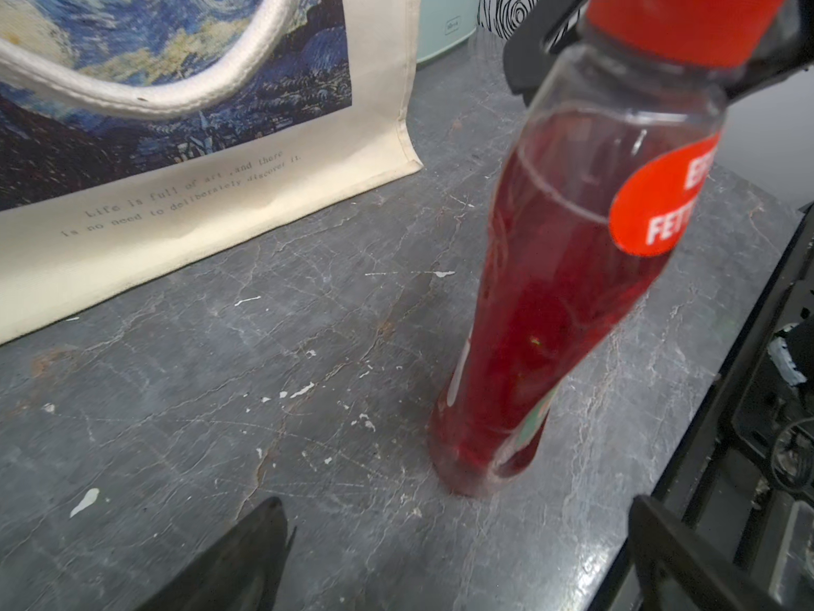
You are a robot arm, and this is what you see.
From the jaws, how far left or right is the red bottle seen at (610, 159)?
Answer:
right by 2.8 cm
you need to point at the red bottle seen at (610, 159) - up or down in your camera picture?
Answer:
up
